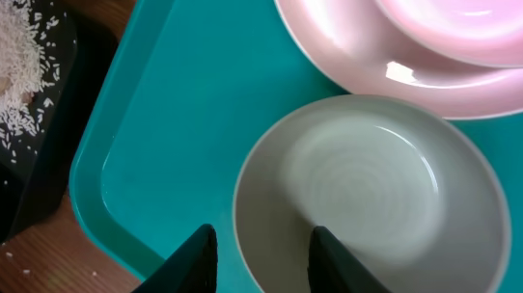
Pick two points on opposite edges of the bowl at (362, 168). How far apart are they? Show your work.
Physical size ≈ 12.3 cm
Opposite edges: (234, 199), (505, 199)
Size in the image = 505 − 234 = 271 px
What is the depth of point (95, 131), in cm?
22.2
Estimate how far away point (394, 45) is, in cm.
16.6
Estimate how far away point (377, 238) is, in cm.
18.1
